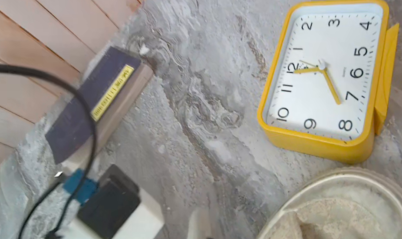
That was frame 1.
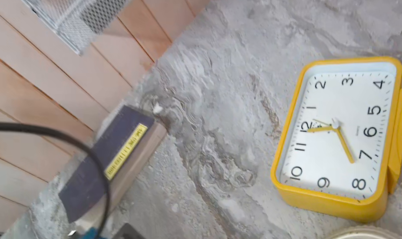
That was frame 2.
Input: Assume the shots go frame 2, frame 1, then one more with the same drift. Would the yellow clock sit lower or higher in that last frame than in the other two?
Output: higher
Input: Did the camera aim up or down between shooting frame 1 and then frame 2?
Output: up
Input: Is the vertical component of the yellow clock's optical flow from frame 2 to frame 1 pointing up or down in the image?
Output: up
